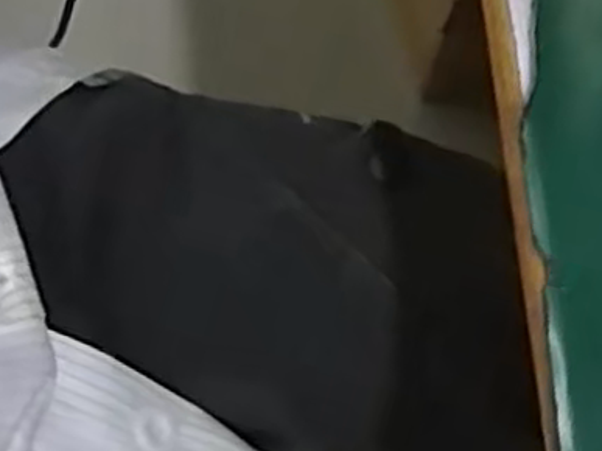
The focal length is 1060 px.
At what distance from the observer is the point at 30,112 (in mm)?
441

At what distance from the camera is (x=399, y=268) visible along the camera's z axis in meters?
0.41

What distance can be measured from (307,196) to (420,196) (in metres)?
0.04

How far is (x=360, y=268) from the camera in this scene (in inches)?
16.08

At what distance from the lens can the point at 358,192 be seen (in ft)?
1.35

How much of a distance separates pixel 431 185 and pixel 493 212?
0.085ft

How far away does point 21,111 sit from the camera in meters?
0.44

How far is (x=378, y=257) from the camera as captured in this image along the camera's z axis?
0.41m

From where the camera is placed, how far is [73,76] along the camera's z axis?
0.46 metres

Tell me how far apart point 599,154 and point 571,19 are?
1.58 inches

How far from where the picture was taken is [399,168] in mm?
411

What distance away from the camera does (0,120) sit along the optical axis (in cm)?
43.4

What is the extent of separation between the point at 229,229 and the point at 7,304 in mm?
90

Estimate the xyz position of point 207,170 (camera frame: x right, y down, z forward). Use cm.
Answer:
(-3.7, -2.2, 42.2)

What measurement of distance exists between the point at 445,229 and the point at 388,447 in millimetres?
95

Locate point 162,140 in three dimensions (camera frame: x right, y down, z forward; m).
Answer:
(-0.055, -0.034, 0.428)

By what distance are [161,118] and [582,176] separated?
0.20 meters

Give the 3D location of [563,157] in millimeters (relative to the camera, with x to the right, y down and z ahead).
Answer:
(70, -18, 280)
